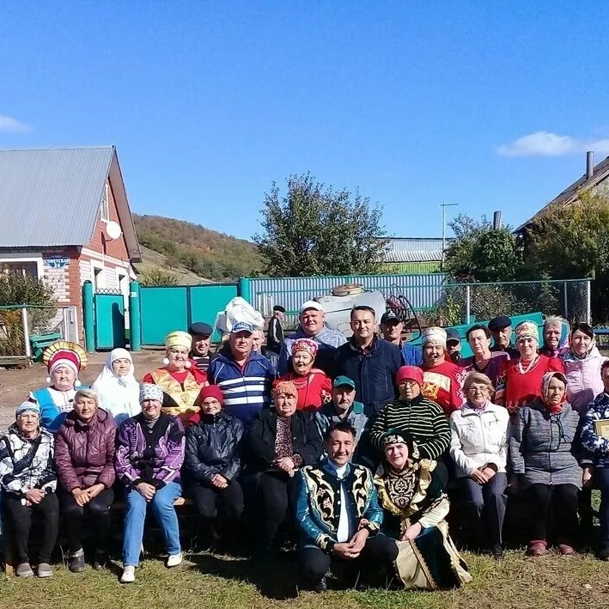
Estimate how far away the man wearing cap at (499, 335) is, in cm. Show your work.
Endpoints: (499, 315), (505, 354)
Real size: about 34.1 cm
Size in pixels = sqrt((505 - 499)^2 + (354 - 315)^2) = 39 px
Focal length: about 840 px
Distance from the camera = focal length * real size / size in pixels = 840 * 34.1 / 39 = 734.5 cm
